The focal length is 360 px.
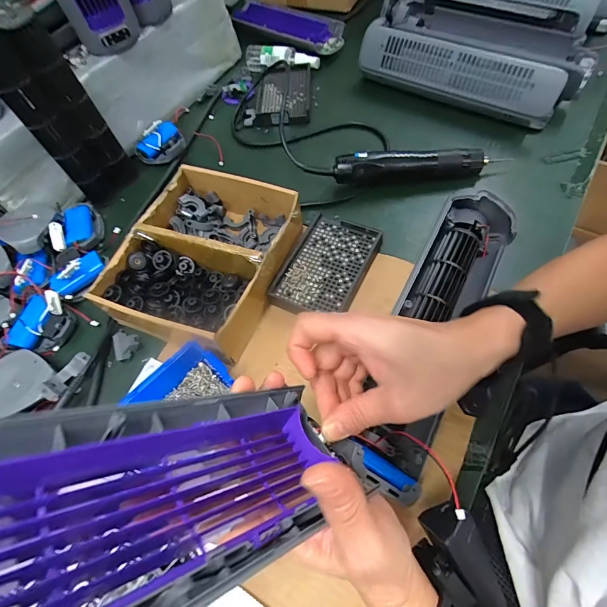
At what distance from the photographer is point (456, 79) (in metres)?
0.537

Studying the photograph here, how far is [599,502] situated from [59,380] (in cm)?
48.2

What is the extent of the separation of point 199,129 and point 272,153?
0.161 m

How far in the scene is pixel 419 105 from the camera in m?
0.579

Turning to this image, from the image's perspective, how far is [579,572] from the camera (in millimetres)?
226

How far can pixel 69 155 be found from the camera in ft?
1.562

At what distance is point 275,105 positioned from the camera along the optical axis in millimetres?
602

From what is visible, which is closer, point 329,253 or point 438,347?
point 438,347

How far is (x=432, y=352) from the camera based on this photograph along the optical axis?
0.218 meters

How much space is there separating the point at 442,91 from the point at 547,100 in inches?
5.71

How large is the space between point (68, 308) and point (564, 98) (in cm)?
75.5

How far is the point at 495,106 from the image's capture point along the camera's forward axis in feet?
1.710

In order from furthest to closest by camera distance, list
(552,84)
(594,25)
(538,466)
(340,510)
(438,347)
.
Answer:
(594,25)
(552,84)
(538,466)
(438,347)
(340,510)

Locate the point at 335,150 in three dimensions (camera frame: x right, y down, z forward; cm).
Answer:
(4.8, -23.3, 54.1)

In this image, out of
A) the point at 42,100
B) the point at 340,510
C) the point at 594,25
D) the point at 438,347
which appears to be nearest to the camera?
the point at 340,510

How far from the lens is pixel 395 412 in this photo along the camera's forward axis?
0.714 feet

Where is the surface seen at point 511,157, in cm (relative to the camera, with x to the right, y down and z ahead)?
(28.4, -20.0, 48.7)

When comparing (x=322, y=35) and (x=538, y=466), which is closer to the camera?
(x=538, y=466)

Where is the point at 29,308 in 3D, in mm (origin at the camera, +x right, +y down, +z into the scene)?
(-334, 6, 433)

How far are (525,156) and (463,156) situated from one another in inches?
3.93

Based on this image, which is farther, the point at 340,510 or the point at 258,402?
the point at 258,402

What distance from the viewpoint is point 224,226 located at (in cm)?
47.8

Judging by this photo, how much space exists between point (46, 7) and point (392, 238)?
0.550 metres
